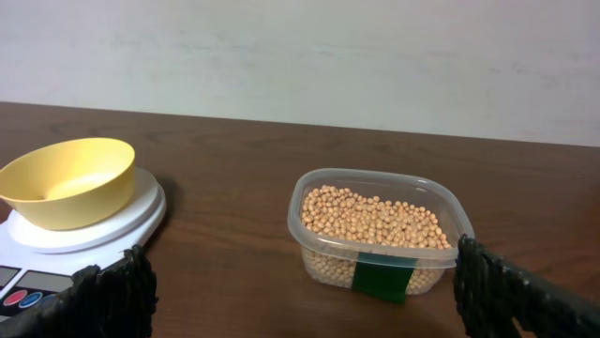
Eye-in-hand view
Would pulling the scale at x=44, y=254 to the left bring it closer to the centre of the photo?
Answer:
no
Which way, right or left, is the correct direction to pan the camera to centre the scale at x=44, y=254?
Answer:
left
